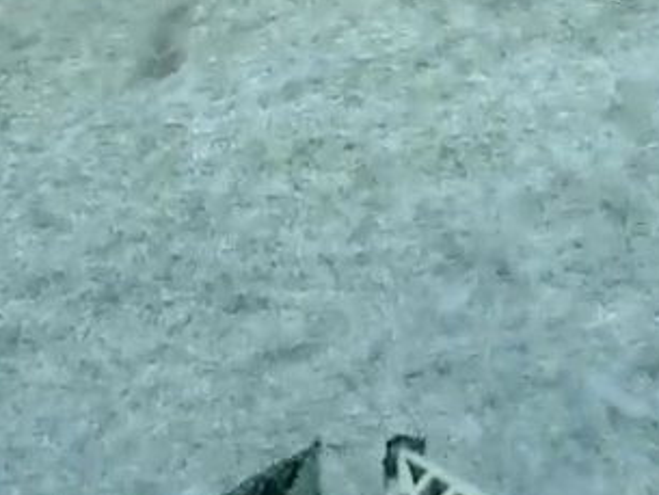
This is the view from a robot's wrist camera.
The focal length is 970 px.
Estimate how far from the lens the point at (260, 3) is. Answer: That's 271 millimetres.
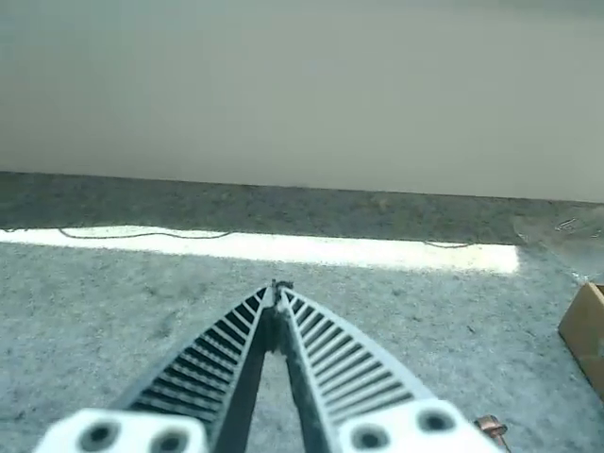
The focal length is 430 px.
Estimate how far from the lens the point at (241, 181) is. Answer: That's 497 millimetres.
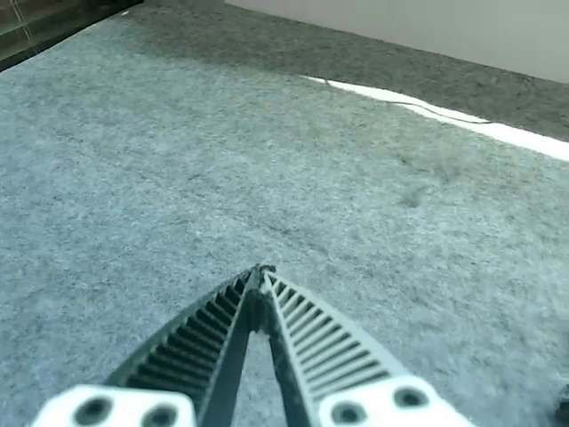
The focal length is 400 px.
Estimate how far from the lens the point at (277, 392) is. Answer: That's 205 millimetres.
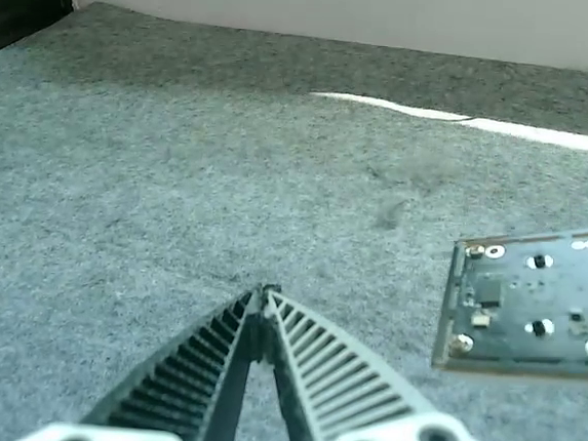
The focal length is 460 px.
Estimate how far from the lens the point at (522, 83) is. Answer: That's 378 millimetres.
